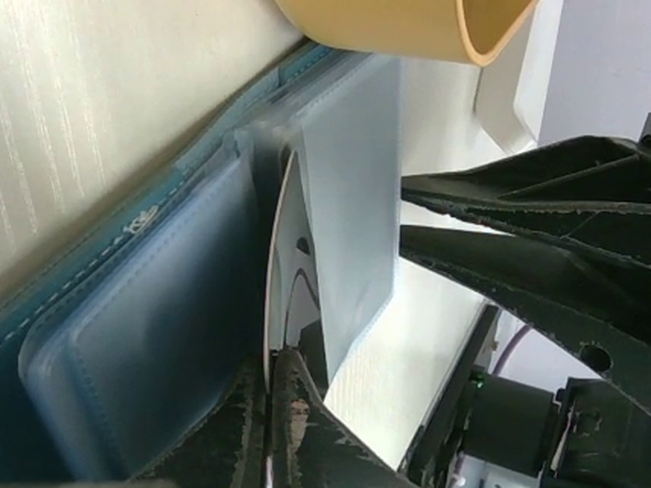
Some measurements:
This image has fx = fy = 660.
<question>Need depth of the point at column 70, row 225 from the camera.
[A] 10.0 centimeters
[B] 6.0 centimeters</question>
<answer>A</answer>
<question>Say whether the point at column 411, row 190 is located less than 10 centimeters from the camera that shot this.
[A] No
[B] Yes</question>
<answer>A</answer>
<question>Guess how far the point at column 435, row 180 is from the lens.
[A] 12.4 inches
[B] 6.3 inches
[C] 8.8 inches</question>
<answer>C</answer>
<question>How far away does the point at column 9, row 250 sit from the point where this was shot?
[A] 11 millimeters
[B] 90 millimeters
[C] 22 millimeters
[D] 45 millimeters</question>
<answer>B</answer>
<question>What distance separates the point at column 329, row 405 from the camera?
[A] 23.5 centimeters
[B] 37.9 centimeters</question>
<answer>A</answer>
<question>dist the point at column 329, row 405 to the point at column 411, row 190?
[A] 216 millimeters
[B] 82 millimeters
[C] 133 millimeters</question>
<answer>B</answer>
